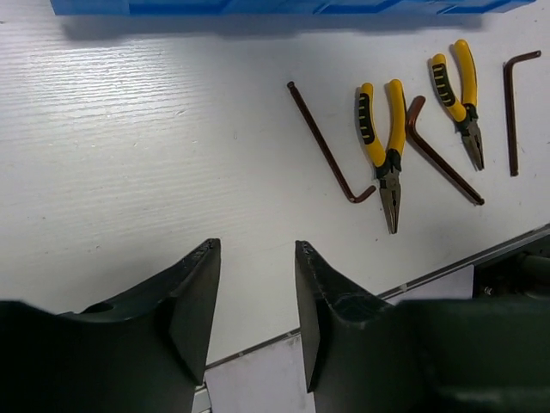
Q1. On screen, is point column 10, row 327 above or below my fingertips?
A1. Below

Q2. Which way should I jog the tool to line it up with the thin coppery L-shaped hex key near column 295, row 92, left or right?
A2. Right

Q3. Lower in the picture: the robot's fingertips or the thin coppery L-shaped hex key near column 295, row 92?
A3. The robot's fingertips

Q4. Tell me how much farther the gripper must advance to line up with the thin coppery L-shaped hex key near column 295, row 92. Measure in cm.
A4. 19.9 cm

